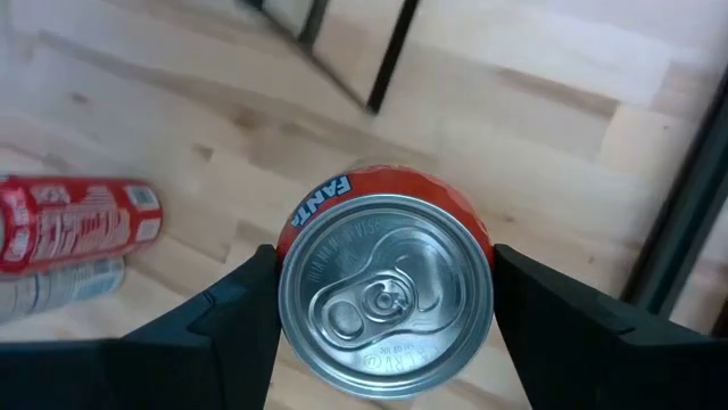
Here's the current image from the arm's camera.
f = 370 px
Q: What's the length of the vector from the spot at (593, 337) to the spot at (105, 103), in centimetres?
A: About 40.8 cm apart.
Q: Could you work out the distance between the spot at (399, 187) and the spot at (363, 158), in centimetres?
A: approx 19.3 cm
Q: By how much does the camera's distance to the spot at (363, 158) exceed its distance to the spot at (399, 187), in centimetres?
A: I'd say 19.1 cm.
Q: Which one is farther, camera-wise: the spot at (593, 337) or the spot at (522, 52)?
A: The spot at (522, 52).
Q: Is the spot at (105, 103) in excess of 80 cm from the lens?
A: nope
